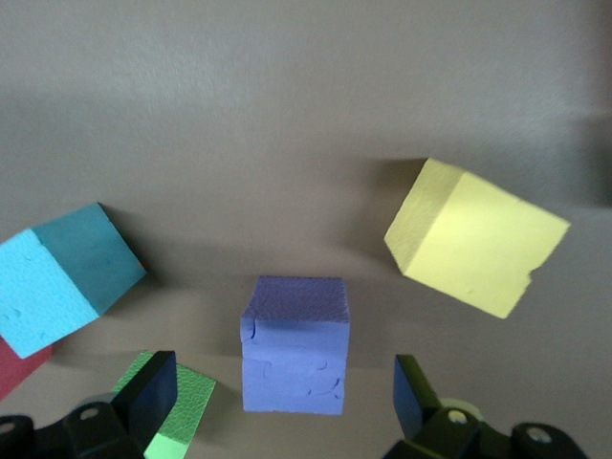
Prompt: If a detector's box slid from the red block at pixel (15,368) onto the yellow block at pixel (462,236) by mistake, did it slide right or left?
Response: right

Prompt: A tray lid slides in from the camera's right side. Which is hidden first: the light blue block at pixel (67,267) or the yellow block at pixel (462,236)?
Response: the yellow block

Prompt: Which side of the red block at pixel (15,368), right or left as the camera sees it, would you poke so that it slides farther from the purple block at pixel (294,322)?
Response: right

Prompt: Gust hitting the light blue block at pixel (67,267) on its centre-facing side: would it move right or left in the photo?
Response: left

Prompt: Which way in the image would the purple block at pixel (294,322) need to slide to cover the green block at pixel (170,444), left or right?
Response: left

